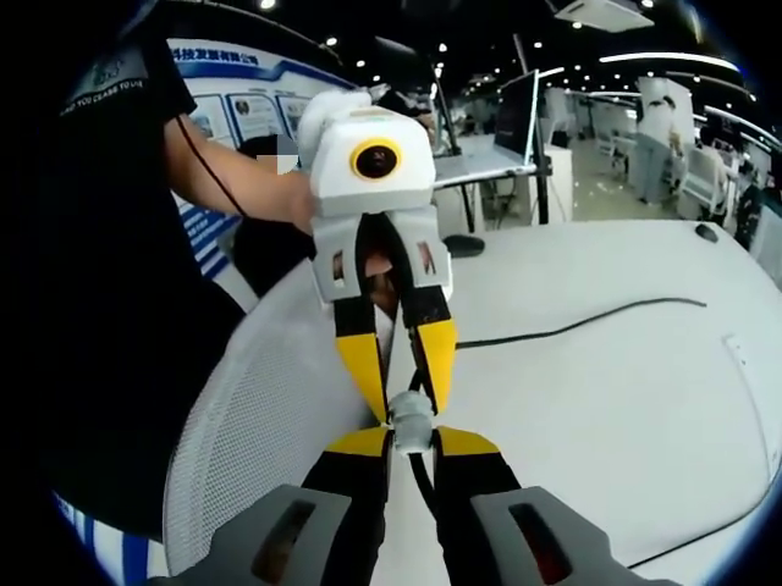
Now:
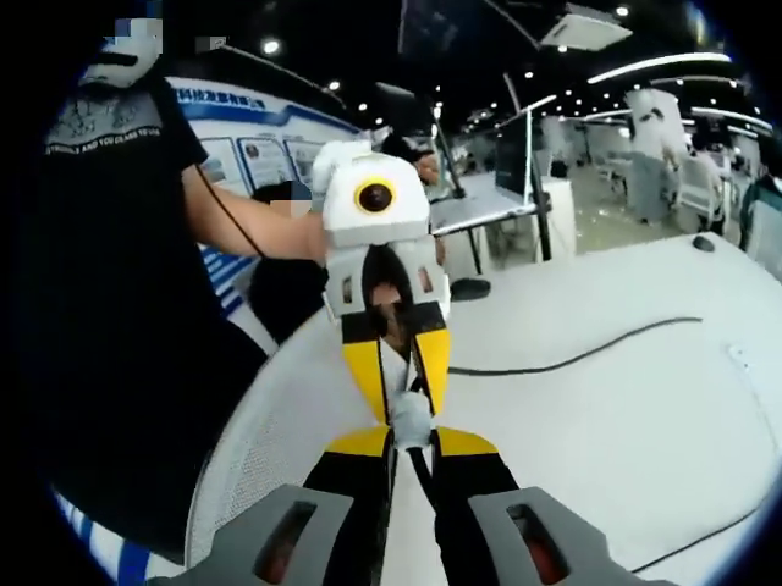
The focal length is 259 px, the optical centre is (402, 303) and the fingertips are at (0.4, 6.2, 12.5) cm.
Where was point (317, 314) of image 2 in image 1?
[296, 268]
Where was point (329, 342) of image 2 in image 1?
[309, 300]
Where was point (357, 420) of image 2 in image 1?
[338, 384]
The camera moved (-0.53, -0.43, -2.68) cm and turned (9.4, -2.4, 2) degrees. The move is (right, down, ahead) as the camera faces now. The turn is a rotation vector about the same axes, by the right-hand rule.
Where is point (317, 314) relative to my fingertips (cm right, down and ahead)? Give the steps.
In image 1: (296, 268)
Lens distortion: small
With the camera's turn undone = (296, 268) rotated by (-9.4, 2.4, -2) degrees = (309, 314)
Disparity in x = 309 - 317 = -8 px, too small to triangulate
Estimated depth ~ 34.5 cm
Right of the camera ~ -11.8 cm
Down from the camera ~ 1.5 cm
From the fingertips = (right, down, depth) - fingertips = (-11.8, 1.5, 34.5) - (0.4, 6.2, 12.5) = (-12.2, -4.7, 22.0) cm
Would closing now pinch that exact spot? no
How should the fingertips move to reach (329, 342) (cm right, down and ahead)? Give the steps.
In image 1: (309, 300)
Lens distortion: small
With the camera's turn undone = (309, 300) rotated by (-9.4, 2.4, -2) degrees = (321, 346)
Disparity in x = 321 - 329 = -8 px, too small to triangulate
Estimated depth ~ 34.0 cm
Right of the camera ~ -9.9 cm
Down from the camera ~ 5.3 cm
From the fingertips = (right, down, depth) - fingertips = (-9.9, 5.3, 34.0) - (0.4, 6.2, 12.5) = (-10.3, -0.9, 21.5) cm
Would closing now pinch that exact spot? no
